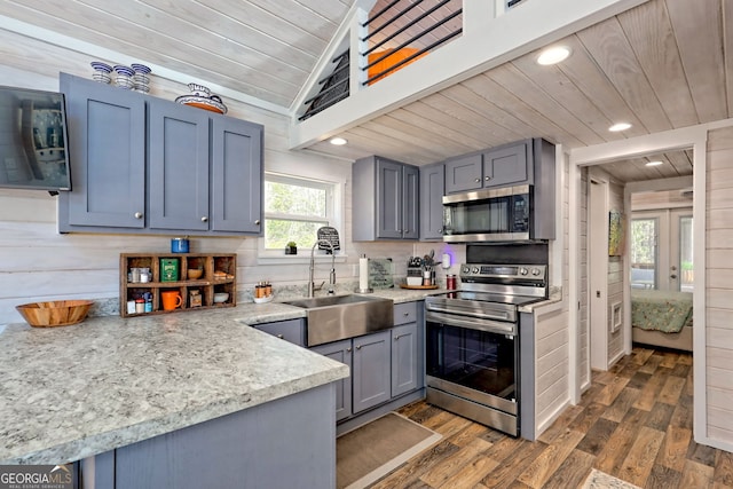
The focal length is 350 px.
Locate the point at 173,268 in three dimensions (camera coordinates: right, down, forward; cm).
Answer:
(-121, 15, 219)

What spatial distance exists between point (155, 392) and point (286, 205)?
2162 mm

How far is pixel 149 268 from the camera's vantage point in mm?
2148

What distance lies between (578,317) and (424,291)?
1.33 meters

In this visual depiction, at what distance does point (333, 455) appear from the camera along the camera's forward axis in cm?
118

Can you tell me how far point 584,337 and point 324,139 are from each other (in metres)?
3.00

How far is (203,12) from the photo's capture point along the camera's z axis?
2021mm

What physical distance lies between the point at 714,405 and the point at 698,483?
0.65 metres

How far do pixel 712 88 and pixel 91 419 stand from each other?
295cm

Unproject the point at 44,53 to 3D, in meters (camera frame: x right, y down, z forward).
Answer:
(-1.75, -1.04, 1.89)

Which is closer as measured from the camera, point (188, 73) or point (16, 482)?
point (16, 482)

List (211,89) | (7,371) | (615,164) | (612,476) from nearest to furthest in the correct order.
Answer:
1. (7,371)
2. (612,476)
3. (211,89)
4. (615,164)

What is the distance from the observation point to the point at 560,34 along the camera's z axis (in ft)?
4.49

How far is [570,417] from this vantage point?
276 centimetres

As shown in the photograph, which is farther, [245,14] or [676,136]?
[676,136]

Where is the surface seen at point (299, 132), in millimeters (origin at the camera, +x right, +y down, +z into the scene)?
(-528, -885, 2754)

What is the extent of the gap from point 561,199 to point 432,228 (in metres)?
1.13

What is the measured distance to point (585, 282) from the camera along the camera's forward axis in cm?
336

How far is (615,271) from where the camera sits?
4117 millimetres

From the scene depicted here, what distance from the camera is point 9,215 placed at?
180 cm

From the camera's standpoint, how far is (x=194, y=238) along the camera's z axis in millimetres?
2381

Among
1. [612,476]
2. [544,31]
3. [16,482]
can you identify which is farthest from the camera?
[612,476]

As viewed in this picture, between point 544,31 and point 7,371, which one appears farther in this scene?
point 544,31
